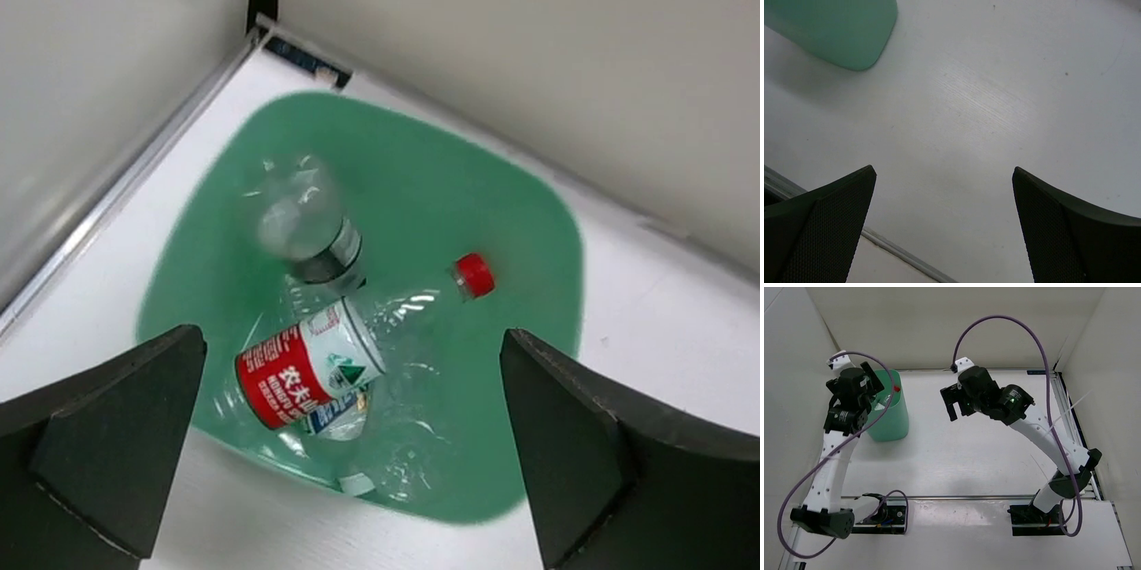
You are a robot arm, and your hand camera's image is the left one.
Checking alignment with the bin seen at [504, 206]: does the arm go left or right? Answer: right
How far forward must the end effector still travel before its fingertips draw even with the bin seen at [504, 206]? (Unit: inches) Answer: 6.6 inches
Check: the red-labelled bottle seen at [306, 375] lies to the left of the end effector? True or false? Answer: true
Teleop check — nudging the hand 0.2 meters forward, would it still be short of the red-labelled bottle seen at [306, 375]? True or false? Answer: false
